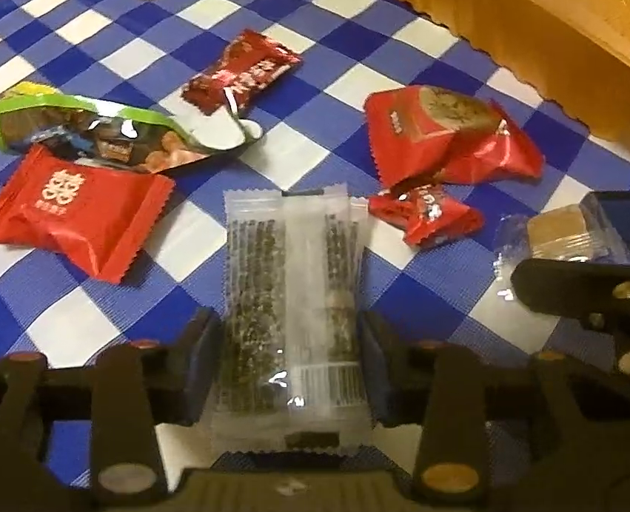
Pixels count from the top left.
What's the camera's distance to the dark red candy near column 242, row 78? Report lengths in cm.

23.4

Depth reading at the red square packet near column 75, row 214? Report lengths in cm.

18.3

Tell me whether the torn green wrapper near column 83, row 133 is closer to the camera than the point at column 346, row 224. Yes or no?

no

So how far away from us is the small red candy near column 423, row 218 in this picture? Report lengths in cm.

18.7

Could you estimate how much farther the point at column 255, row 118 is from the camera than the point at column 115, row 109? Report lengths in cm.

3.6

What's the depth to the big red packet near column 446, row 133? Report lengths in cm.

19.6

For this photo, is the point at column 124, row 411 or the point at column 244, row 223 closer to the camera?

point at column 124, row 411

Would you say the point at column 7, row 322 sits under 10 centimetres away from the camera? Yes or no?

no

